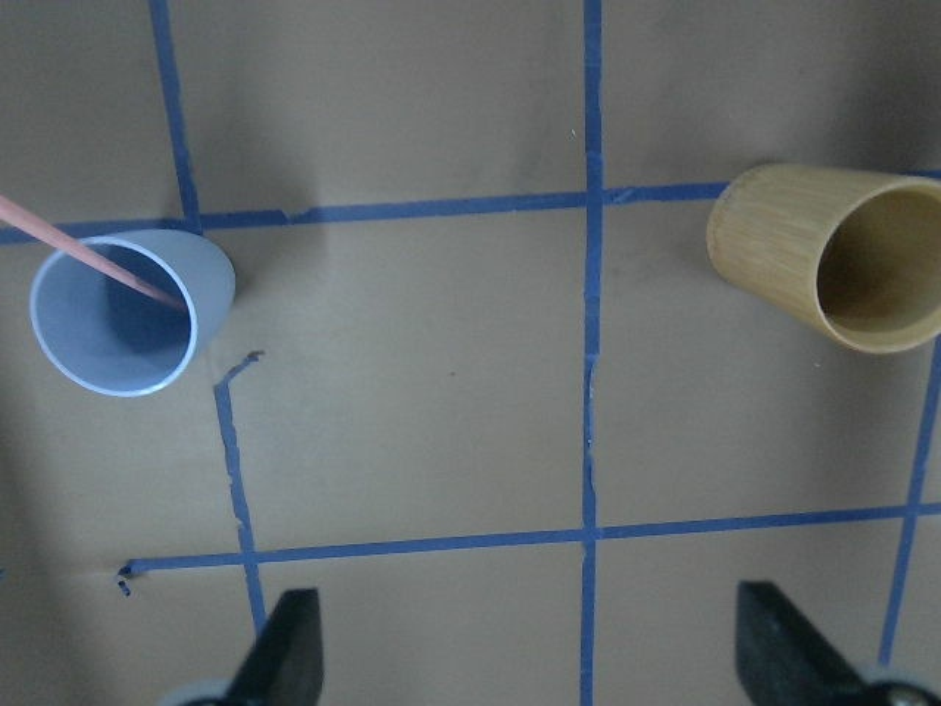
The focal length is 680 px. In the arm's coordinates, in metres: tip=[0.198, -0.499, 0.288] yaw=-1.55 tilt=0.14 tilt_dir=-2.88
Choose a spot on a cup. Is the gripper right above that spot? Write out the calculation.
Cup: at (118, 316)
Where the gripper would land: (477, 333)
Error right in the image ≈ -0.203 m
Error up in the image ≈ 0.026 m
Image right, in the arm's axes = (cos(yaw), sin(yaw)) = (cos(-1.55), sin(-1.55)) = (0.021, -1.000)
Image up, in the arm's axes = (-sin(yaw), cos(yaw)) = (1.000, 0.021)
Move = error right * image right + error up * image up = -0.203 * (0.021, -1.000) + 0.026 * (1.000, 0.021) = (0.022, 0.204) m
Target = tip + move = (0.198, -0.499) + (0.022, 0.204) = (0.220, -0.295) m
Length of the move = sqrt(0.022^2 + 0.204^2) = 0.205 m
Lined up (within 0.02 m)? 0.205 >= 0.02, so no
